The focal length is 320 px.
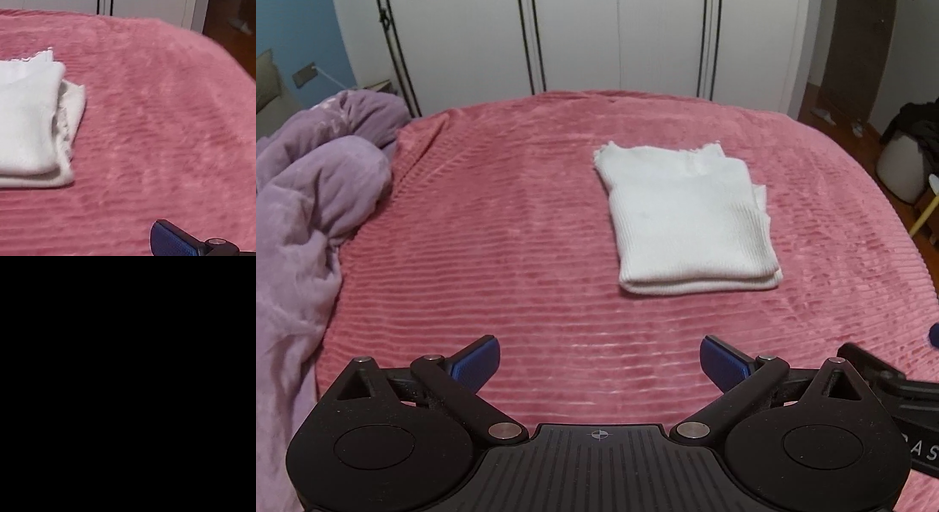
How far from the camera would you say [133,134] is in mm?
432

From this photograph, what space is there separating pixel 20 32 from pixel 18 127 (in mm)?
373

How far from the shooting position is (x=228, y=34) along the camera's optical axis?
2.162 metres

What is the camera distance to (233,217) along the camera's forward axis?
343mm

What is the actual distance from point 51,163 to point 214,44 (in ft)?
1.847

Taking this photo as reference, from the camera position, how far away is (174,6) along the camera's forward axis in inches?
58.11

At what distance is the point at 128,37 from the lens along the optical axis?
66.5 cm

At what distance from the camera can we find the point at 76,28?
0.683 m

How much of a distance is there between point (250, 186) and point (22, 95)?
31.4 centimetres

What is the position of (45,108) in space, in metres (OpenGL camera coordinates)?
(-0.098, 0.024, -0.367)

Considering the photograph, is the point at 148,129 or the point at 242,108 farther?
the point at 242,108

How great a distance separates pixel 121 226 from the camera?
12.56 inches

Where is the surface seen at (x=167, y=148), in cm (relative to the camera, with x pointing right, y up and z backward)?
(5.2, -2.7, -41.5)

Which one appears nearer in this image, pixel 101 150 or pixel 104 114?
pixel 101 150

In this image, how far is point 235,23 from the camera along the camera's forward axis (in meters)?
2.347

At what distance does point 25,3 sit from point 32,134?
1268 mm

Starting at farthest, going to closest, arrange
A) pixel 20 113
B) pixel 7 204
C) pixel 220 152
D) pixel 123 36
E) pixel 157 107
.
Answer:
pixel 123 36 → pixel 157 107 → pixel 220 152 → pixel 20 113 → pixel 7 204

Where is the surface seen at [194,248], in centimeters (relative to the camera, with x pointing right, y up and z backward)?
(2.4, -4.0, -10.1)

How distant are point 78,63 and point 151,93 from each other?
0.150 m

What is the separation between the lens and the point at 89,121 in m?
0.449

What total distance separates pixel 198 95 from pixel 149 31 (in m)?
0.243

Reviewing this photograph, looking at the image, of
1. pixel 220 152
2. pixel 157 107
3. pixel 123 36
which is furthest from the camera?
pixel 123 36
